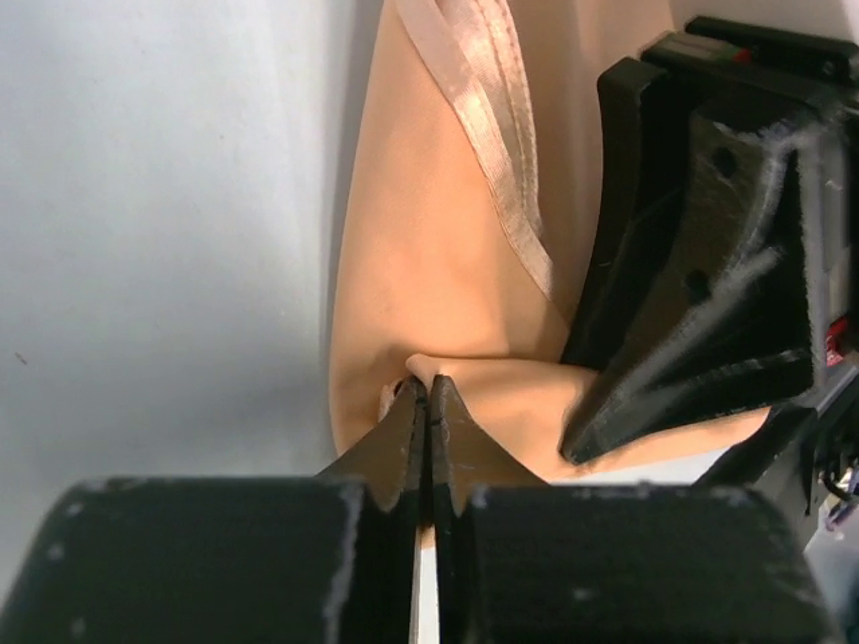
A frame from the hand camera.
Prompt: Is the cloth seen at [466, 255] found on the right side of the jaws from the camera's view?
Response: Yes.

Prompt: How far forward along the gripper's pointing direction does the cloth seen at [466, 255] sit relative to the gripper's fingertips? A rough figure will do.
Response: 3cm or so.

